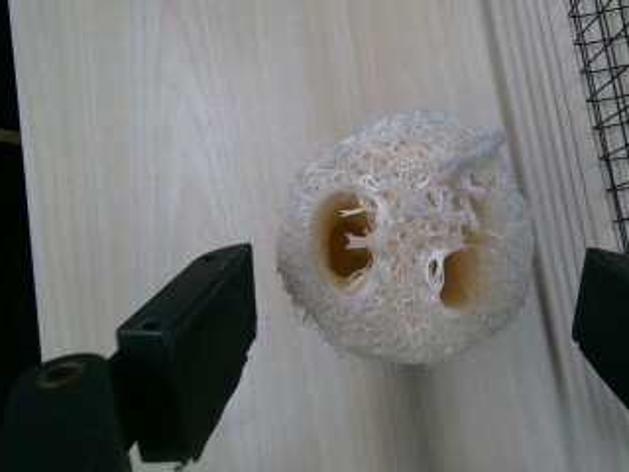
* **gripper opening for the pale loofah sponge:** 6.2 centimeters
